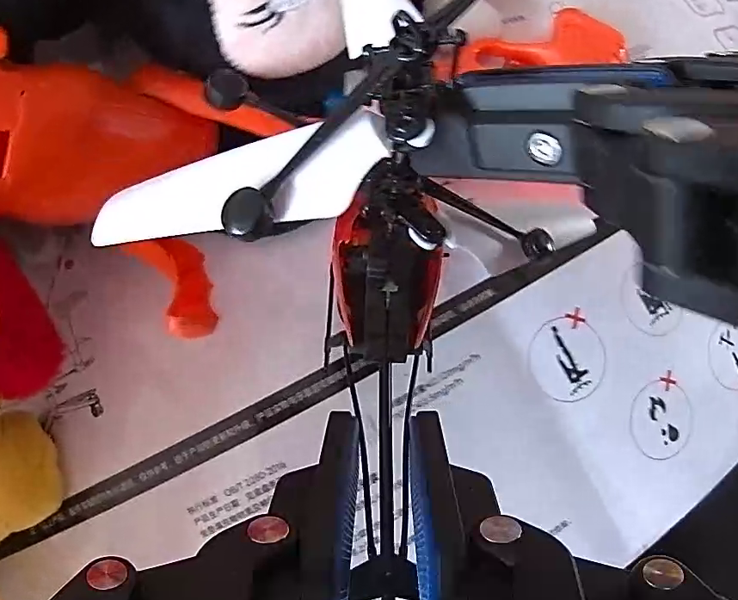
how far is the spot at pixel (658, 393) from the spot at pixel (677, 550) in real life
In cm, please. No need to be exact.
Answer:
6 cm
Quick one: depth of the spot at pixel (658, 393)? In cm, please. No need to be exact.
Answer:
17 cm
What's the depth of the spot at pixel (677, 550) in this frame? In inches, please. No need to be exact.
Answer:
6 in
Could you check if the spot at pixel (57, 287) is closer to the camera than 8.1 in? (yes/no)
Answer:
yes
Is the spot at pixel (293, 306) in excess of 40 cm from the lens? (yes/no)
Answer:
no
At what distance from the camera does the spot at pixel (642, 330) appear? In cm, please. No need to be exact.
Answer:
18 cm
